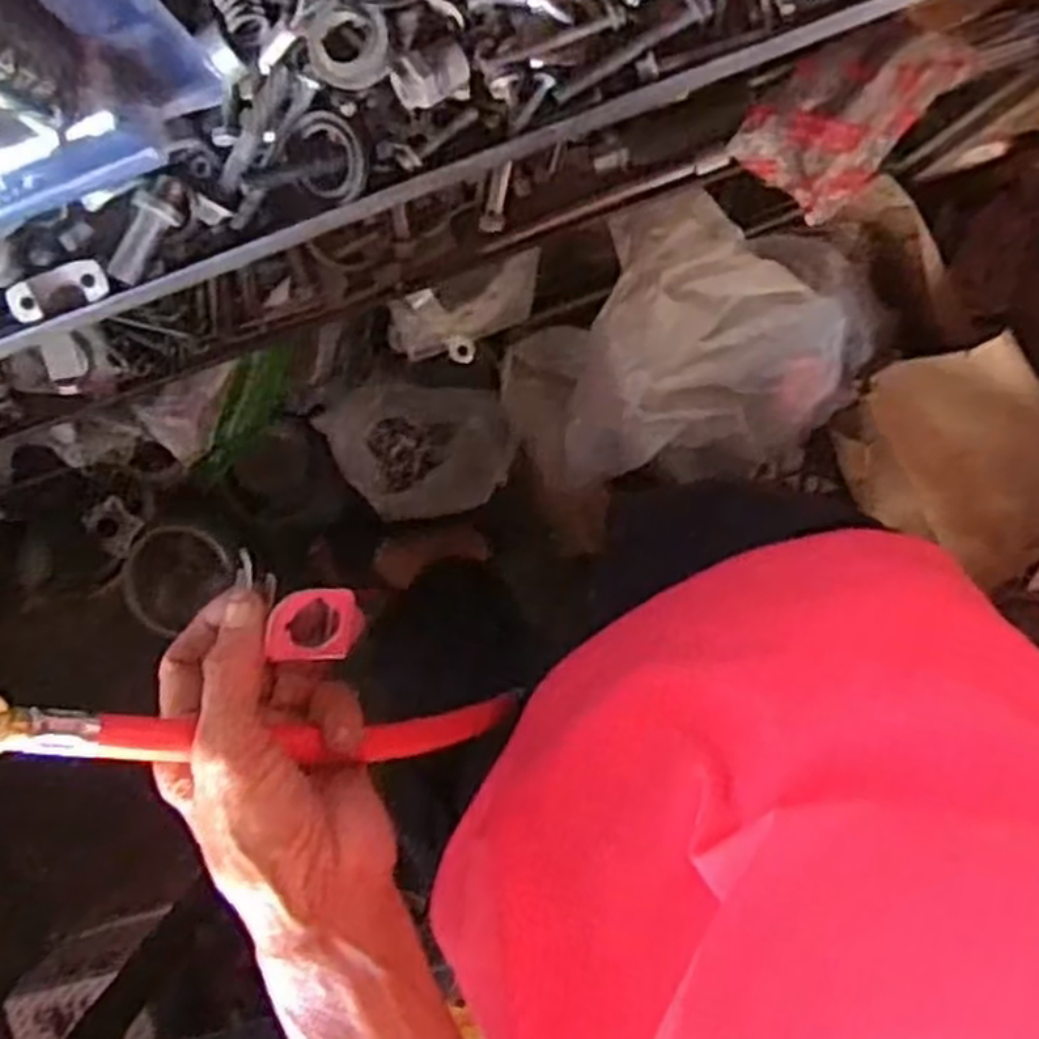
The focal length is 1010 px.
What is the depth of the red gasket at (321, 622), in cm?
37.5
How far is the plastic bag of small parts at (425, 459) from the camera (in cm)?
106.1
